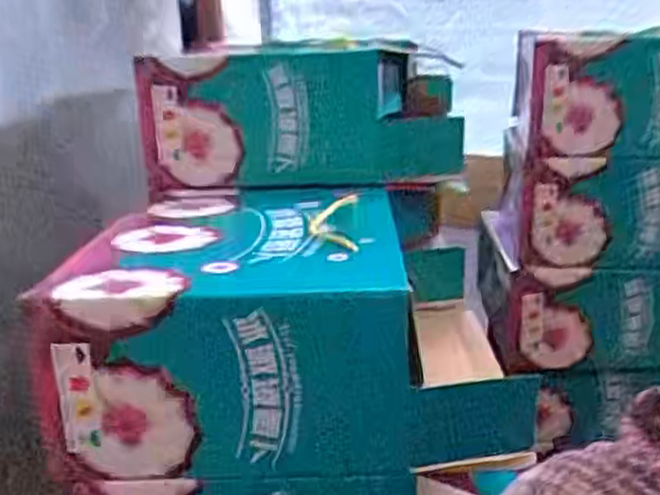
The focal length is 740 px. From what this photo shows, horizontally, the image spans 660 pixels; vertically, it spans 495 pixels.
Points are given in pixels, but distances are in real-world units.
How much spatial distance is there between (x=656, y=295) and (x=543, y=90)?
311 mm

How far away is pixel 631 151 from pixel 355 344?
0.601 metres

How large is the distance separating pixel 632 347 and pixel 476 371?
0.212 metres

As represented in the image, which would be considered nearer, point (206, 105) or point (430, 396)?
point (430, 396)

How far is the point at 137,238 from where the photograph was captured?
2.141ft

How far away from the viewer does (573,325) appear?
39.25 inches

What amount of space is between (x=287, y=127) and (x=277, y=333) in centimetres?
38.1

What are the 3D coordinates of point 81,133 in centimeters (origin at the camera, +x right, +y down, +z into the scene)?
(-38.8, -17.7, 117.5)

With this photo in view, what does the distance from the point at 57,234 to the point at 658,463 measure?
102.2 centimetres

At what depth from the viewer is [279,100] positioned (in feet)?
2.660

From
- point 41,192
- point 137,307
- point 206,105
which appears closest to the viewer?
point 137,307

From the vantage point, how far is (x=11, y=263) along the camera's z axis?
1.068 metres

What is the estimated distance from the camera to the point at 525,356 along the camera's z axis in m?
1.006

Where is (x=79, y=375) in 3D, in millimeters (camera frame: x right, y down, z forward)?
(-172, 88, 506)

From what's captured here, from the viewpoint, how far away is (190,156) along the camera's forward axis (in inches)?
32.99

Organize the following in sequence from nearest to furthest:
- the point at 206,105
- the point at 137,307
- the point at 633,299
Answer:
the point at 137,307, the point at 206,105, the point at 633,299

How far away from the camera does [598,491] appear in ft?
1.062

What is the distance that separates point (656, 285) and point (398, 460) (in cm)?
61.0

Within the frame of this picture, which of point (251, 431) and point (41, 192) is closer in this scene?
point (251, 431)

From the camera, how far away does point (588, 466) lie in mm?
344

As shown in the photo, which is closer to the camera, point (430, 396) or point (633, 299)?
point (430, 396)

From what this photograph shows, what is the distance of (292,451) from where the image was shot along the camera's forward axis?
20.39 inches

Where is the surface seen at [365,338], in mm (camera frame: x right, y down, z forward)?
(24, 61, 493)
